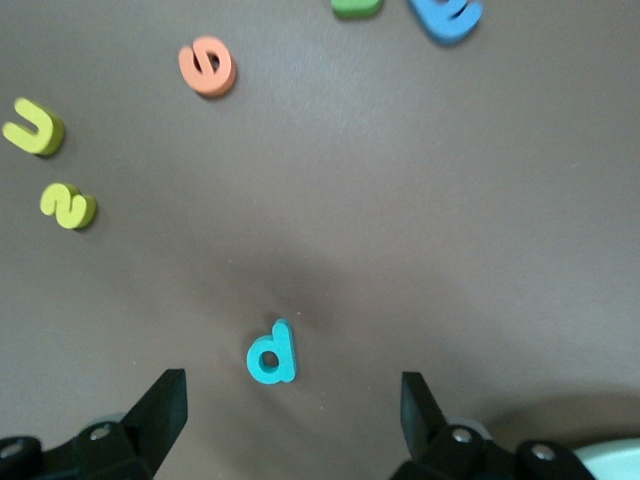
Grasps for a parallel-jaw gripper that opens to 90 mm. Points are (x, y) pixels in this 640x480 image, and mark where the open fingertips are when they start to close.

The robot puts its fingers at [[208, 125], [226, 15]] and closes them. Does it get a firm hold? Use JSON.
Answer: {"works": true}

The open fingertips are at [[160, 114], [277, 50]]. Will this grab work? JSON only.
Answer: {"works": true}

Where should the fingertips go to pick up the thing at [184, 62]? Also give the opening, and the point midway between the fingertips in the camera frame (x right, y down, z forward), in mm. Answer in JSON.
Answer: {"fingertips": [[181, 106], [241, 30]], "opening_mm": 48, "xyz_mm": [-56, -86, 192]}

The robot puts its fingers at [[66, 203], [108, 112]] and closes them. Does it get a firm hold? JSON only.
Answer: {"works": false, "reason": "finger_hits_object"}

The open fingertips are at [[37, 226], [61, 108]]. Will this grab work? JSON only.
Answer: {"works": false, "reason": "slips"}

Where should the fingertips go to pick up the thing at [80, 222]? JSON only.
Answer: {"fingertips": [[54, 238], [89, 172]]}

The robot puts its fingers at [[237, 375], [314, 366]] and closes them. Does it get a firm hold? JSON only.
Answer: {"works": true}

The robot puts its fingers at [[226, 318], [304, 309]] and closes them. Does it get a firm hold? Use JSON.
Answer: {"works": false, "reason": "slips"}

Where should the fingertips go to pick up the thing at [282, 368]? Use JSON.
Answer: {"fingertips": [[229, 353], [315, 345]]}

